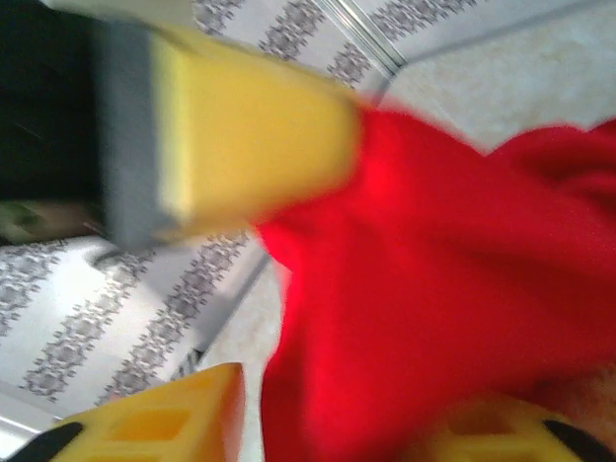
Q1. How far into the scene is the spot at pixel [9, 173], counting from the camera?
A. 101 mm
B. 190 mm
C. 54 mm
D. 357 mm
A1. A

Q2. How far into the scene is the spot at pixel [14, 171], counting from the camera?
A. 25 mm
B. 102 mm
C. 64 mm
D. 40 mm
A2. B

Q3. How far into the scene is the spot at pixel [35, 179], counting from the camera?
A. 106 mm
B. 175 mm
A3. A

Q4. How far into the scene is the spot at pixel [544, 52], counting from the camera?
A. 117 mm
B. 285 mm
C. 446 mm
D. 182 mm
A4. C

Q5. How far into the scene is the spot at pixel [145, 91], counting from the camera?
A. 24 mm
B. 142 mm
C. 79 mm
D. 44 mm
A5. C

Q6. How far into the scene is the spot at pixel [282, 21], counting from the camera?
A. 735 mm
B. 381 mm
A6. A

